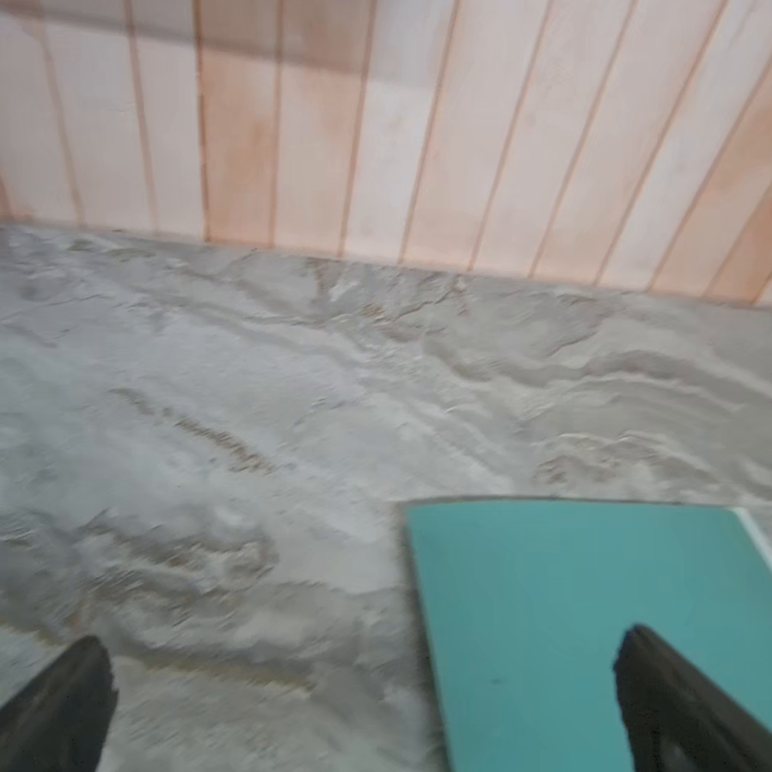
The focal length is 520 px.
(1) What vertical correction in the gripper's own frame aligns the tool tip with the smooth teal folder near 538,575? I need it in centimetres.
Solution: 14.9 centimetres down
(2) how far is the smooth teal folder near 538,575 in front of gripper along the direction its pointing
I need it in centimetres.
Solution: 15.3 centimetres
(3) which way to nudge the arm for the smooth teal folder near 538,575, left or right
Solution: right
